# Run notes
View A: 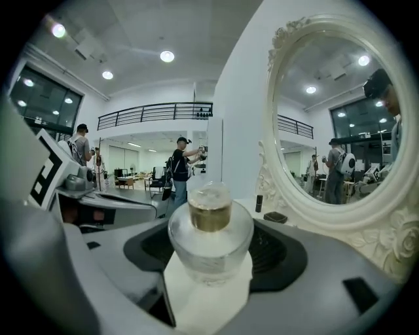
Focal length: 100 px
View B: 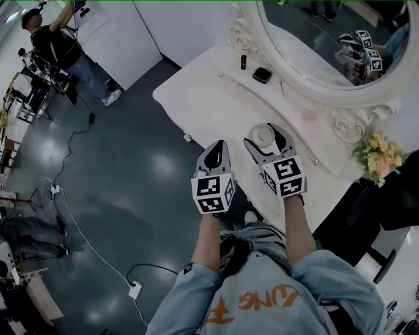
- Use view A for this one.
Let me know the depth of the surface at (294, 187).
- 28 cm.
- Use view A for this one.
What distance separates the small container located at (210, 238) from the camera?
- 6 cm.
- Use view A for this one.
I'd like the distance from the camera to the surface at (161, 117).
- 343 cm.
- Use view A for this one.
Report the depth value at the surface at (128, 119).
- 328 cm.
